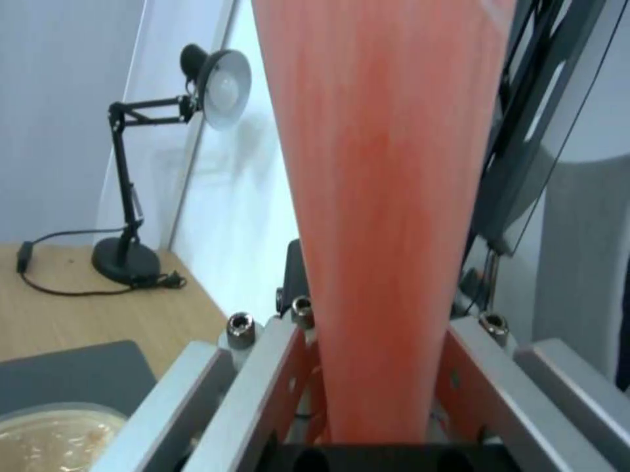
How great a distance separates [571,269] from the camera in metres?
1.25

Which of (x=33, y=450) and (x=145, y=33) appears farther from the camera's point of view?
(x=145, y=33)

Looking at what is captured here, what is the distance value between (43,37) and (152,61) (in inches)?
10.50

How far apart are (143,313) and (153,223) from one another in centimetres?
35.0

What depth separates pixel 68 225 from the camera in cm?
105.9

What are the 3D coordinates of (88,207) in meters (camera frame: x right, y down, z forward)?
(-0.784, -0.069, 1.088)

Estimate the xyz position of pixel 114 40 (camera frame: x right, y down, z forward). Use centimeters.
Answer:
(-62.4, -45.2, 97.9)

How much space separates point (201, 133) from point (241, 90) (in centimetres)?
30.9

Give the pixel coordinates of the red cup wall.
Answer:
(381, 216)

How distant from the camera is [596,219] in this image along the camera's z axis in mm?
1117

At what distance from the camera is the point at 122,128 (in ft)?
2.51

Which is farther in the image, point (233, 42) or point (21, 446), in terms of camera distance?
point (233, 42)

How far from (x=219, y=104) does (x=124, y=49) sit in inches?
24.42

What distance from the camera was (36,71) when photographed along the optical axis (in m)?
0.87

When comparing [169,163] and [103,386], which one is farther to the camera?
[169,163]

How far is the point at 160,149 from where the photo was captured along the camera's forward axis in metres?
0.95

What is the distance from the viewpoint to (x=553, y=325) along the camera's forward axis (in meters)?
1.38

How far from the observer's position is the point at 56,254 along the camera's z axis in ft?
2.25
